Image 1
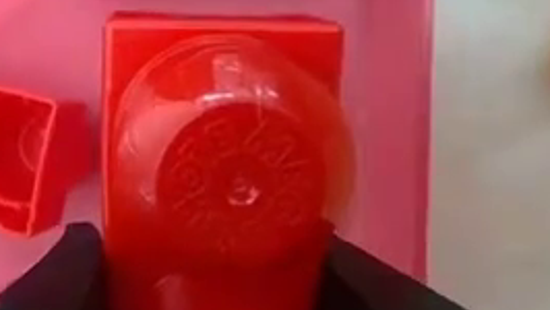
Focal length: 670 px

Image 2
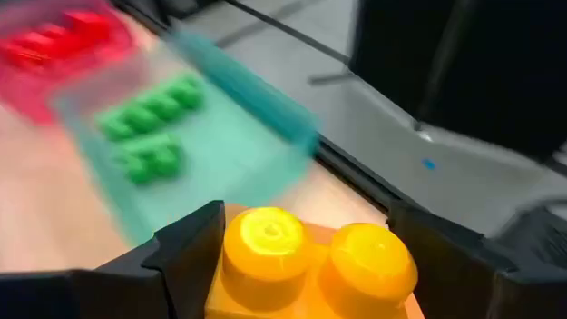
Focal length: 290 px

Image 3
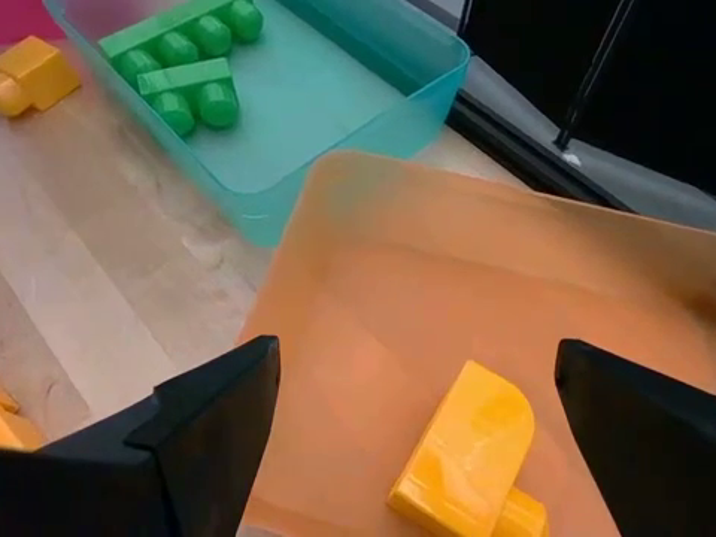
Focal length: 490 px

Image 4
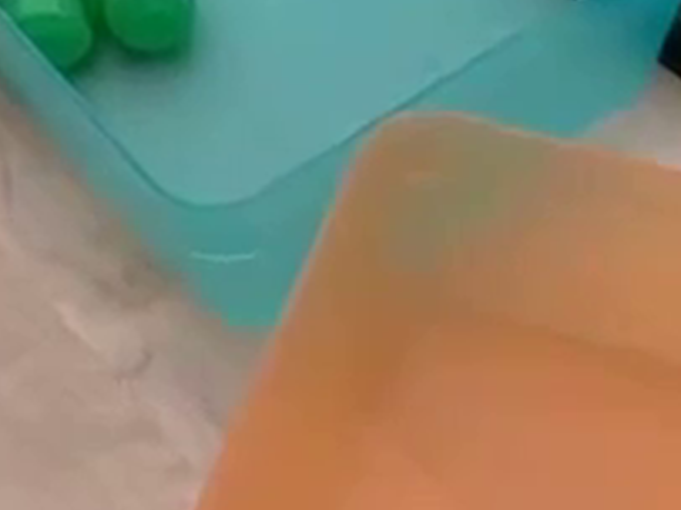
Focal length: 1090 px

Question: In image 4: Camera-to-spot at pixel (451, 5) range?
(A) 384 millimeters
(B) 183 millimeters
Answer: (A)

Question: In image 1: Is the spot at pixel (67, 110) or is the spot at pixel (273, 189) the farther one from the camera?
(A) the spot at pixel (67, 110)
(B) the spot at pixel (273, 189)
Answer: (A)

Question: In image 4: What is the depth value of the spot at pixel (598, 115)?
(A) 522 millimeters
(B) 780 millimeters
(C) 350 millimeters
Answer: (C)

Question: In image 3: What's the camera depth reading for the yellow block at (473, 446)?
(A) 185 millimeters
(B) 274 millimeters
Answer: (A)

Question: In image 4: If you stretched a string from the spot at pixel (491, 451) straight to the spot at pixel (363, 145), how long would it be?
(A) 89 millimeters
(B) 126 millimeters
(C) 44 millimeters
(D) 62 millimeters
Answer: (A)

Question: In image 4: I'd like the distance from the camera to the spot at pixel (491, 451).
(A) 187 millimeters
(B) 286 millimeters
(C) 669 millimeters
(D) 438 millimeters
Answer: (B)

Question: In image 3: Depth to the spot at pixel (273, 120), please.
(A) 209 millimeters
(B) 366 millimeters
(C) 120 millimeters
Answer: (B)

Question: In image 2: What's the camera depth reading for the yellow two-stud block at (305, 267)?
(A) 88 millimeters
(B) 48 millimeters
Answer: (A)

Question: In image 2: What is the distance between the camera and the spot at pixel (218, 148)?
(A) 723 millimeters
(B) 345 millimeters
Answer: (B)

